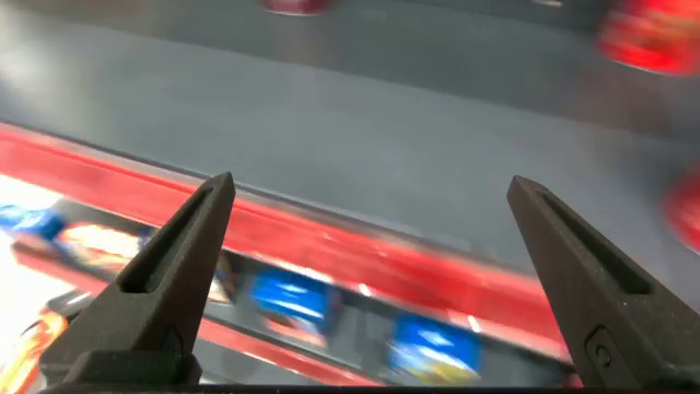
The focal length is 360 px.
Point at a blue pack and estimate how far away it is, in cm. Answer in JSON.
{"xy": [433, 348], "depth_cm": 42.6}
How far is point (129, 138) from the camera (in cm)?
25.1
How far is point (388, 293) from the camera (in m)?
0.22
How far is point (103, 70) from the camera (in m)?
0.30
